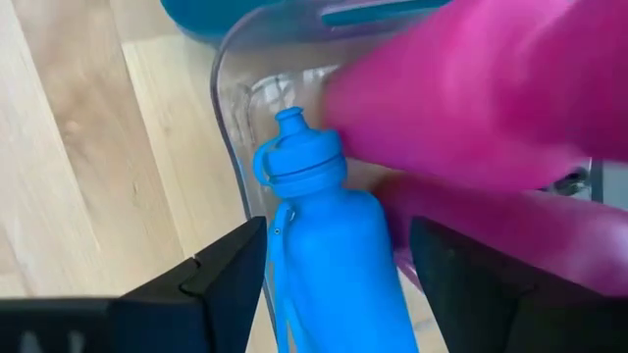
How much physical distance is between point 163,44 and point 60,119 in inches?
2.89

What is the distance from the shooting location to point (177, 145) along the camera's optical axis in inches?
7.86

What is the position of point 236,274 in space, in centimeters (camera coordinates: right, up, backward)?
(-1.7, -2.3, -7.3)

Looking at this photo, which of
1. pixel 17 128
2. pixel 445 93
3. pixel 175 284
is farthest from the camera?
pixel 17 128

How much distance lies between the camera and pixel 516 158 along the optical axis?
99mm

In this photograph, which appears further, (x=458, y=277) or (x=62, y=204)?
(x=62, y=204)

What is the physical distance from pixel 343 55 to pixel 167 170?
0.134m

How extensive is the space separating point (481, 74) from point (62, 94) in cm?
21.5

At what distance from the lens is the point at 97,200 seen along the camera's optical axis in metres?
0.193

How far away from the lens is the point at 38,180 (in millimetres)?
184

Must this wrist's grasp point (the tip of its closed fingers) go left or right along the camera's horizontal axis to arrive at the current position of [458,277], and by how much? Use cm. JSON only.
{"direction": "right", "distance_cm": 2.5}

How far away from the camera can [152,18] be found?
188mm

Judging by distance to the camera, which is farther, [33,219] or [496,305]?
[33,219]

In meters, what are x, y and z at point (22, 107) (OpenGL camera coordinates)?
(-0.164, 0.038, -0.179)

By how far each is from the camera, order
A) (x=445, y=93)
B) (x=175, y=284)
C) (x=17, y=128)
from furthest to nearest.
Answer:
1. (x=17, y=128)
2. (x=445, y=93)
3. (x=175, y=284)

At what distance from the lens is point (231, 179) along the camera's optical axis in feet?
0.688

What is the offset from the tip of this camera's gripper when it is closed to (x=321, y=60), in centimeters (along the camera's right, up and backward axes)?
(-0.5, 9.2, -9.5)

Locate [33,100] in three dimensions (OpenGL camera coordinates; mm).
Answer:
(-159, 42, -180)

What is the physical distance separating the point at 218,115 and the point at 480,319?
6.97 inches

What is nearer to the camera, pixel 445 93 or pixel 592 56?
pixel 592 56

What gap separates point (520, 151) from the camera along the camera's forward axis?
97mm

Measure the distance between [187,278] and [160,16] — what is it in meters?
0.182

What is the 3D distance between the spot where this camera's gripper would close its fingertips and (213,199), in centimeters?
12.4

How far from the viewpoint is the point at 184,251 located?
0.686 feet

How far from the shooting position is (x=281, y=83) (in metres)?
0.200

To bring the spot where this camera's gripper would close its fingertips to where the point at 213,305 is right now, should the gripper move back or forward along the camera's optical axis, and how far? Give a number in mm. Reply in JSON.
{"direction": "back", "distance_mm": 48}

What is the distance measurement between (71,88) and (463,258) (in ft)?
0.714
